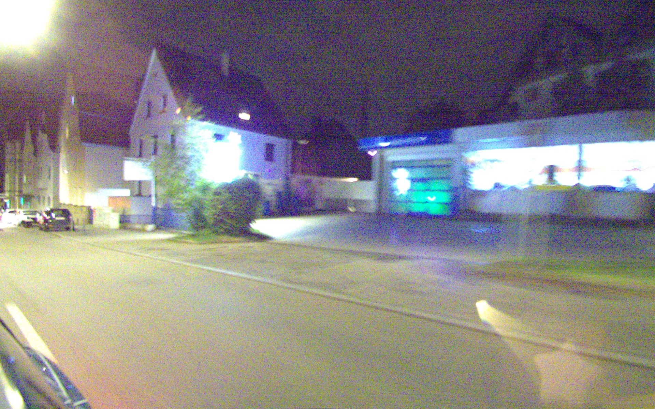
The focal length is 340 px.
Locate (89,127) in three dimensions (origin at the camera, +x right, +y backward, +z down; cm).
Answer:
(-2051, -2997, -646)

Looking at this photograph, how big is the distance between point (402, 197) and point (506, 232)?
35.6 ft

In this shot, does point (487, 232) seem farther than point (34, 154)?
No

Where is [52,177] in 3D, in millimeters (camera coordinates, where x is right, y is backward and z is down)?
(-30292, -38113, -2786)

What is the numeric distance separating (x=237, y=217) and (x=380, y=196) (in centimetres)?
999

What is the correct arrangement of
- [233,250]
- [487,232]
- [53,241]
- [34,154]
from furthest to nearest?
[34,154], [53,241], [487,232], [233,250]

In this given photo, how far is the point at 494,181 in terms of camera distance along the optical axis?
1641 centimetres

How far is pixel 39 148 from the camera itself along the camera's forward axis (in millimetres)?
41169

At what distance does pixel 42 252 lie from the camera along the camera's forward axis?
11886 millimetres

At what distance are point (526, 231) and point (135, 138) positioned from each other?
29026 mm

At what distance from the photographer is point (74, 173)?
31.6 meters

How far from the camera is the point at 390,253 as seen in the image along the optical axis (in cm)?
994

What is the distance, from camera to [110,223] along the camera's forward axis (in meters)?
23.5

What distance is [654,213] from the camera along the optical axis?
42.3 feet

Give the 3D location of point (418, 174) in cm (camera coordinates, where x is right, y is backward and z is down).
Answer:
(546, -1943, -162)

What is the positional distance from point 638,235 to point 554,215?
351cm

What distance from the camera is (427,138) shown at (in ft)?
56.9

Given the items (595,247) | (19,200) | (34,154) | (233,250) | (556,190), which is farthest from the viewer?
(19,200)

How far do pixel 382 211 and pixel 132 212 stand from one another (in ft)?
58.0

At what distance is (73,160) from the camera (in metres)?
32.2

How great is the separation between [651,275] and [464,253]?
152 inches

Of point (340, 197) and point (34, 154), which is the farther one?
point (34, 154)

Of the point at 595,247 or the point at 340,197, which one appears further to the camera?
the point at 340,197
